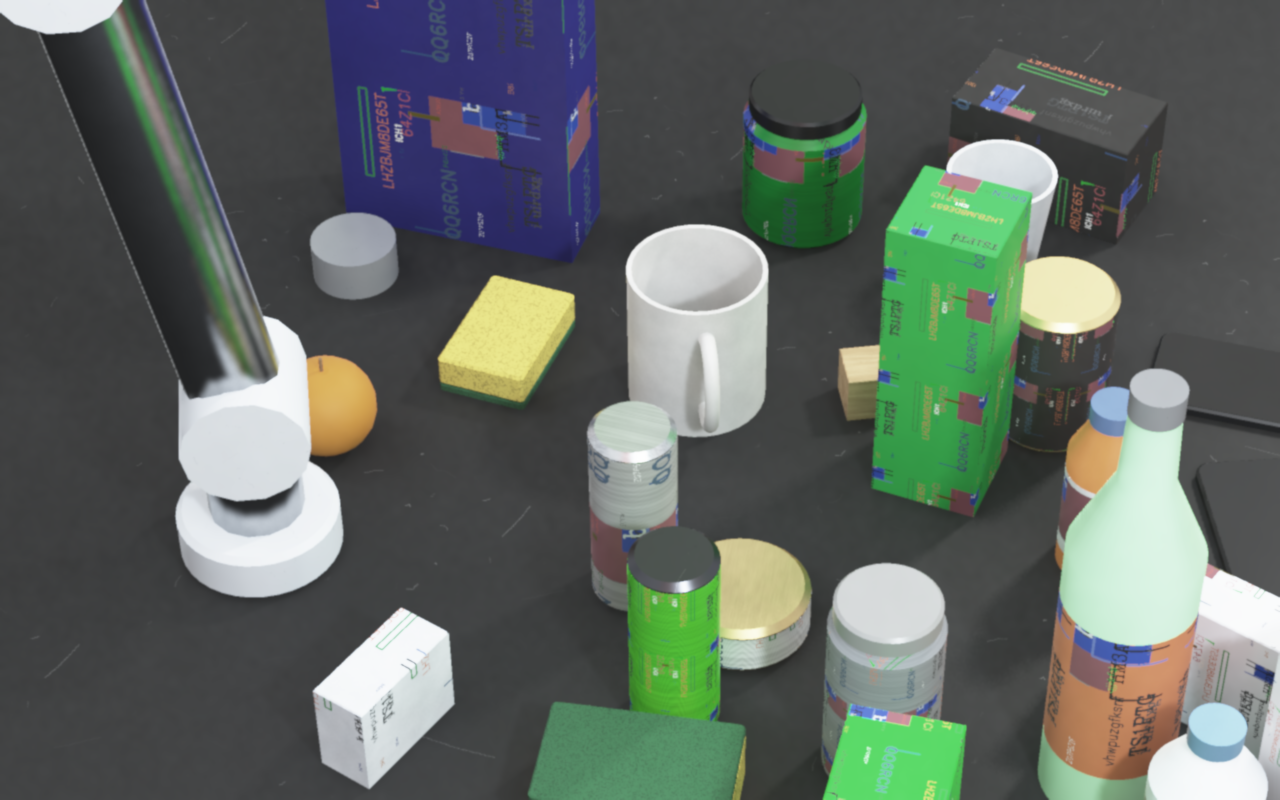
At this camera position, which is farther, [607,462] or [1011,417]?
[1011,417]

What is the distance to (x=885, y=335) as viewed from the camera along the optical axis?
1780 millimetres

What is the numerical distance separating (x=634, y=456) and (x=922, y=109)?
0.575 m

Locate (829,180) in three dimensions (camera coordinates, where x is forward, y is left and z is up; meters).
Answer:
(2.007, -0.131, 0.151)

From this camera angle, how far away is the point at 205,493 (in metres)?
1.822

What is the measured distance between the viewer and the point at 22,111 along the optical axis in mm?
2183

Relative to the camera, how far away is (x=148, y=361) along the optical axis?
197.0cm

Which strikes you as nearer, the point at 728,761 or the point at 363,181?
the point at 728,761

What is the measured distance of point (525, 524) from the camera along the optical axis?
1.849 meters

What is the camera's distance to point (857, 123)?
2003 millimetres

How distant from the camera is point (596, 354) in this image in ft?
6.463

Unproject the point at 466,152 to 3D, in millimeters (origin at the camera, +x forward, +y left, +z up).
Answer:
(2006, 120, 171)

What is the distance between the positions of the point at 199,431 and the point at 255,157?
0.468 m

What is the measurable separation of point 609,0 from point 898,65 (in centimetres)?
23.9

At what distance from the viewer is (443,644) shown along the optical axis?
169.4cm

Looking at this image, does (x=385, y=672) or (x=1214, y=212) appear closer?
(x=385, y=672)

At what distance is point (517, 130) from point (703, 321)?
0.746ft
